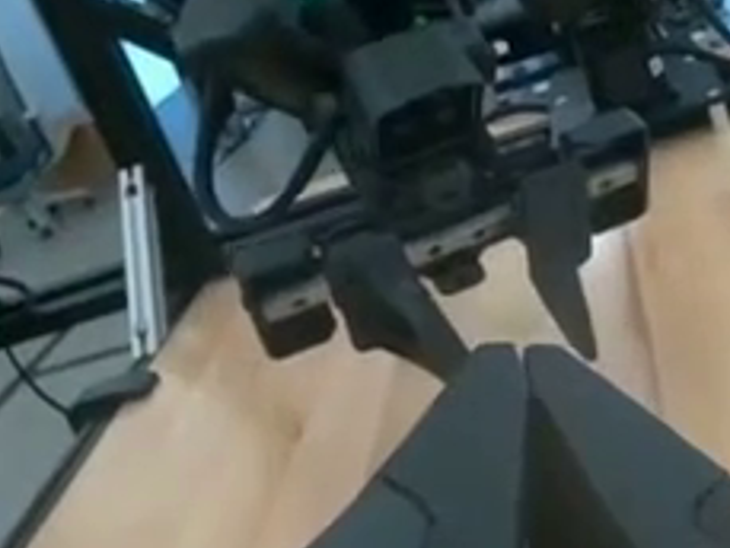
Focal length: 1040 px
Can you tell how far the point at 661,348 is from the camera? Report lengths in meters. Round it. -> 0.48 m.
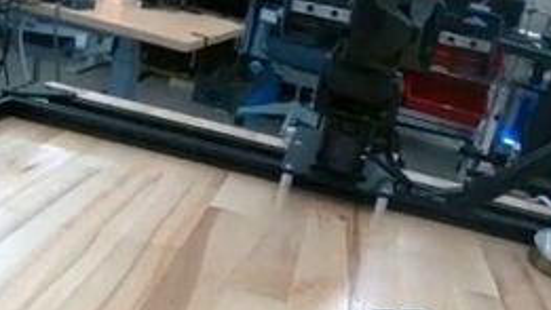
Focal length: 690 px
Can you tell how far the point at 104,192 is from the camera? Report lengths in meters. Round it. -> 0.63 m.
